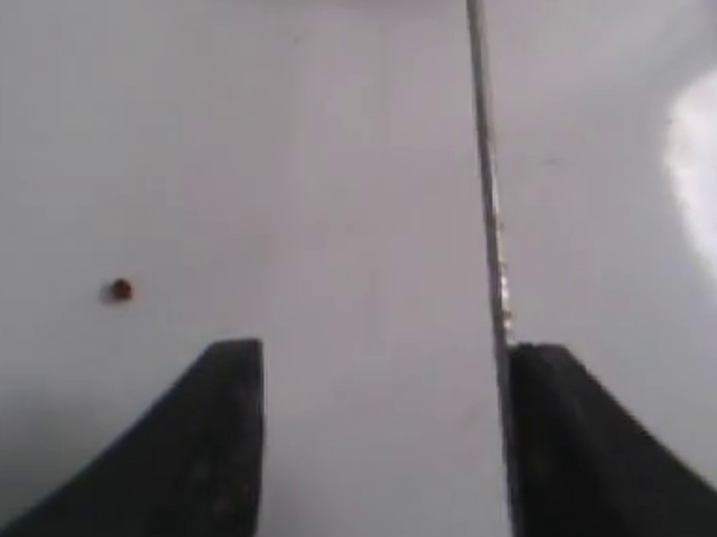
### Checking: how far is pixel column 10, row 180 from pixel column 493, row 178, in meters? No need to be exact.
About 0.08 m.

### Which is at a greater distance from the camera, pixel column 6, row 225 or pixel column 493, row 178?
Pixel column 493, row 178.

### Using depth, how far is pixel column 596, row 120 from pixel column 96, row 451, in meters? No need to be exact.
About 0.10 m.

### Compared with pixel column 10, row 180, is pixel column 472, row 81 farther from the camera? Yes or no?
Yes.

